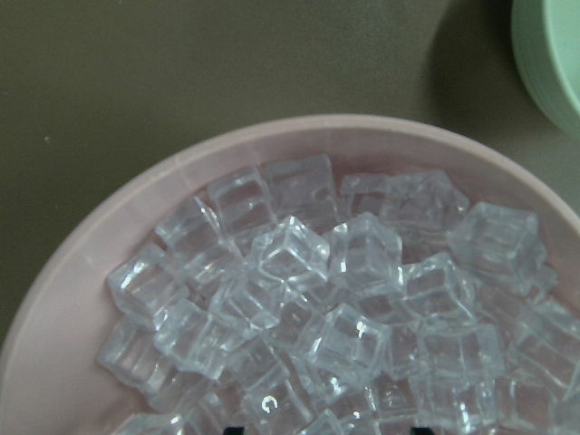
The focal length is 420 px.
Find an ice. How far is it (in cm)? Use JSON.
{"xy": [238, 194], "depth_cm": 15.2}
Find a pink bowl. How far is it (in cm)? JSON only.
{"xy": [55, 391], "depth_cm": 15.0}
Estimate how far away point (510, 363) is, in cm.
15.5
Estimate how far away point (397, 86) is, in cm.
21.0
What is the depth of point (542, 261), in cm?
14.2
